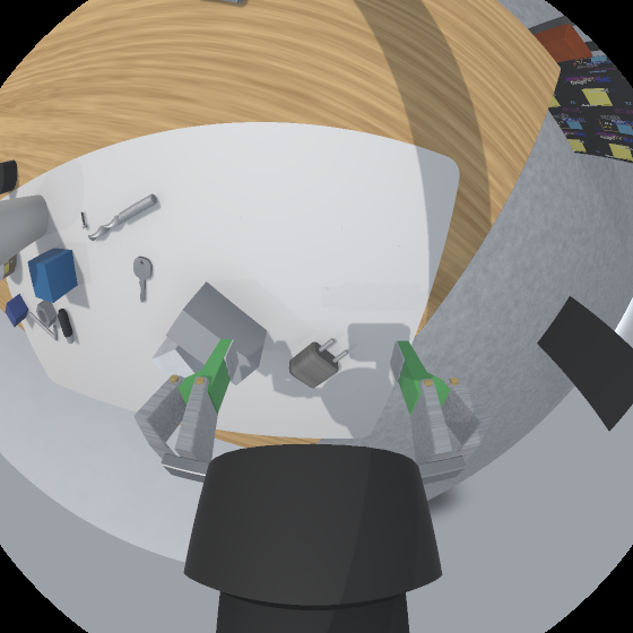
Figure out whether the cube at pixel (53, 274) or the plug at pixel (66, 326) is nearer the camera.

the cube

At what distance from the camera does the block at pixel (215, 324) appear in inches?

roughly 6.6 inches

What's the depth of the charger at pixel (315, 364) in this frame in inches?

roughly 8.4 inches

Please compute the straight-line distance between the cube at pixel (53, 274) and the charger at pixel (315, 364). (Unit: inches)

roughly 11.2 inches

